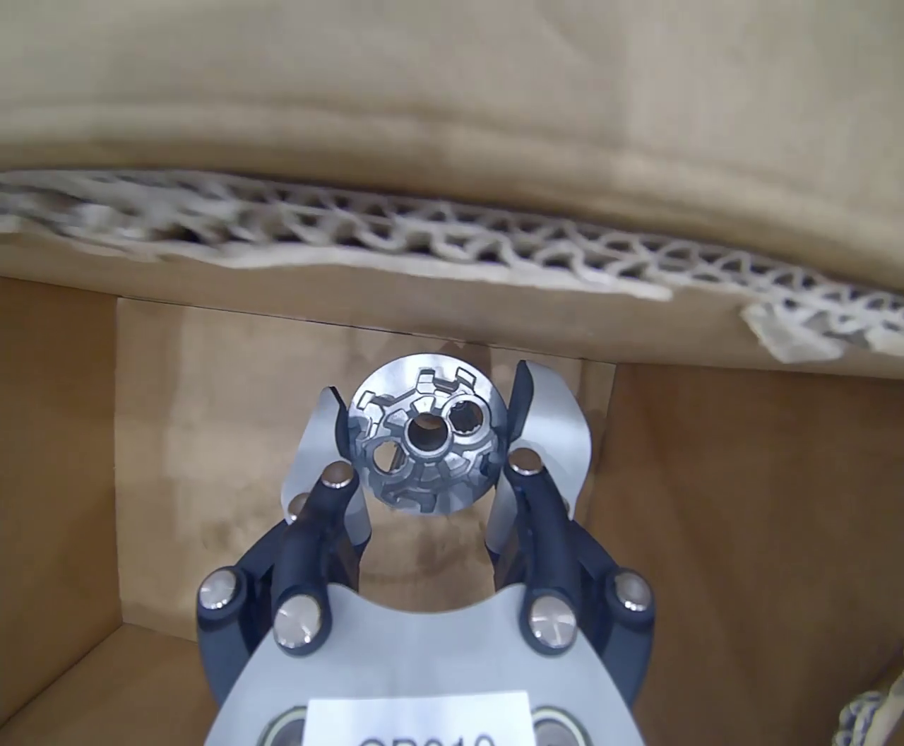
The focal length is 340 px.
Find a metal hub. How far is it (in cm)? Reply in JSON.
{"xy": [438, 410], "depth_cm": 10.7}
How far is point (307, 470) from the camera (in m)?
0.09
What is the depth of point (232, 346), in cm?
18.6
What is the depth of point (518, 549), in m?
0.07
